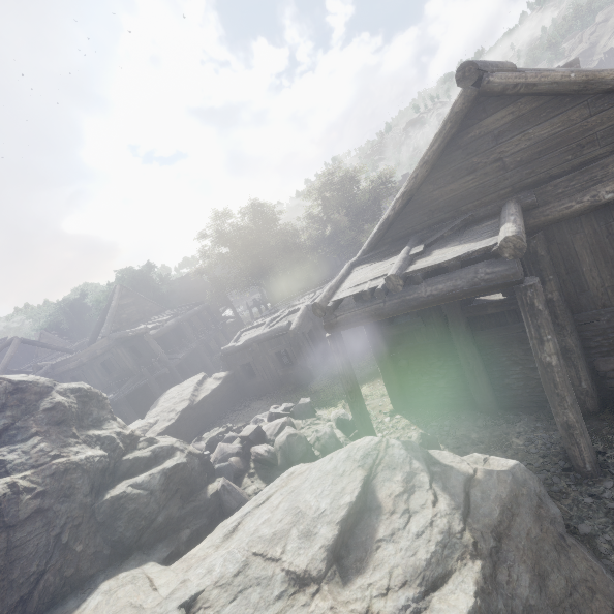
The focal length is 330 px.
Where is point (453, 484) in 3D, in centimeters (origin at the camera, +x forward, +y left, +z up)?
(548, -247, -300)

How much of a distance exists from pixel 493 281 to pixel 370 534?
4.72 meters

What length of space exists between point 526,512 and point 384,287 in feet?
15.1

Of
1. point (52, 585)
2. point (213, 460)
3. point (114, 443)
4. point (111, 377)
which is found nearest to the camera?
point (52, 585)

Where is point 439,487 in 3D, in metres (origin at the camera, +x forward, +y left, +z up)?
(5.47, -2.24, -3.04)

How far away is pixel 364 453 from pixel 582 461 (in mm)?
3960

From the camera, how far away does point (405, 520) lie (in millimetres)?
5118

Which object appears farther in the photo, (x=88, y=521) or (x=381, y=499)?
(x=88, y=521)

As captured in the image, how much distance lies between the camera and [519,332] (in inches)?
309

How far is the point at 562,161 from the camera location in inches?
257

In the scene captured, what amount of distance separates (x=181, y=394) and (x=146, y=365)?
320 inches

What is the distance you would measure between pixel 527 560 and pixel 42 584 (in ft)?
23.7

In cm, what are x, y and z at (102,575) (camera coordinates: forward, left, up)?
(577, 353, -466)

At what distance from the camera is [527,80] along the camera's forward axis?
242 inches

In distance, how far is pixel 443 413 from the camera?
30.5ft

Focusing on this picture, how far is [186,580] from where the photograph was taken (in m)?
5.18

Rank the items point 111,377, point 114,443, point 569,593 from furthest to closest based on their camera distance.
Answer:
point 111,377 → point 114,443 → point 569,593

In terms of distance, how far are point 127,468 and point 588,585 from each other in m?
8.56

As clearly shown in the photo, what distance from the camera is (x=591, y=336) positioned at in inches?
280

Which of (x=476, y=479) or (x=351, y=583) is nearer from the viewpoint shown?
(x=351, y=583)

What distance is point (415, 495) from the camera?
17.8 feet

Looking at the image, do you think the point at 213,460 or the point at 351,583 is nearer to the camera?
the point at 351,583

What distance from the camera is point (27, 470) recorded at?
5729mm
